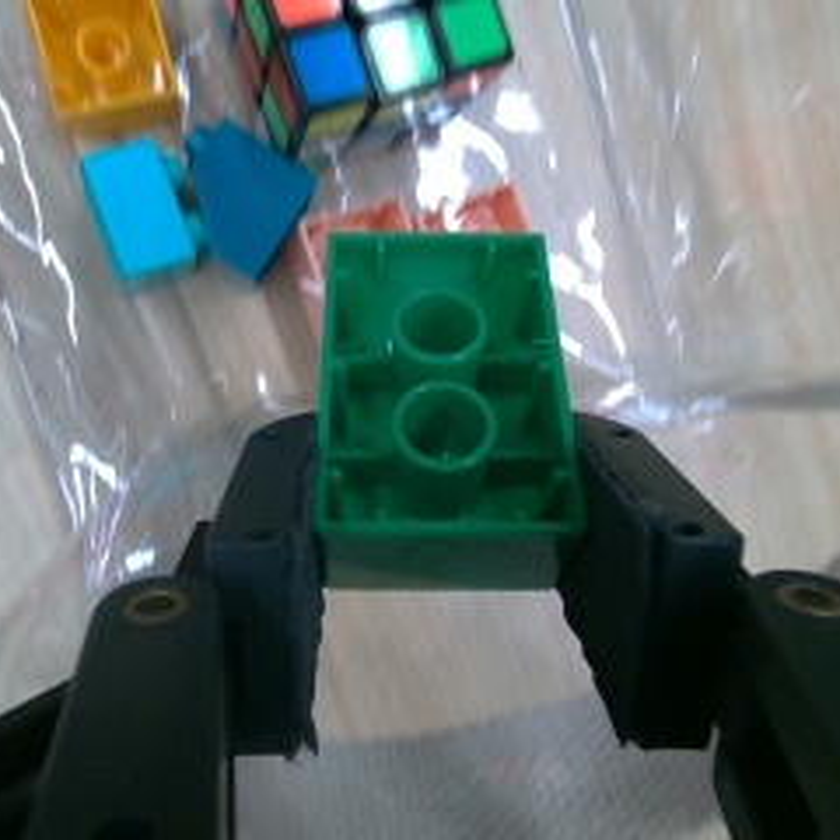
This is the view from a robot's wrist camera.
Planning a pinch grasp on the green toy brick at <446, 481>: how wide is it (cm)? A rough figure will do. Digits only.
3
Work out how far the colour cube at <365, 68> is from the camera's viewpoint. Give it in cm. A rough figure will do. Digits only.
17
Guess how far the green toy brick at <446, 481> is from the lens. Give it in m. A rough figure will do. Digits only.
0.08
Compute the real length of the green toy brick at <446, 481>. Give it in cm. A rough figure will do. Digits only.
5
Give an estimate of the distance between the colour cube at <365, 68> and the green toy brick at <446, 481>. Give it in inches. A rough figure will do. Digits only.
5
